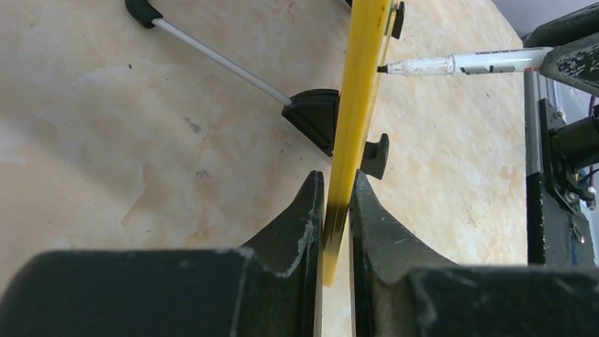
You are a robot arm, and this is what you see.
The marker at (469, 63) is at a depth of 0.175 meters.
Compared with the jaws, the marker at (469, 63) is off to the right.
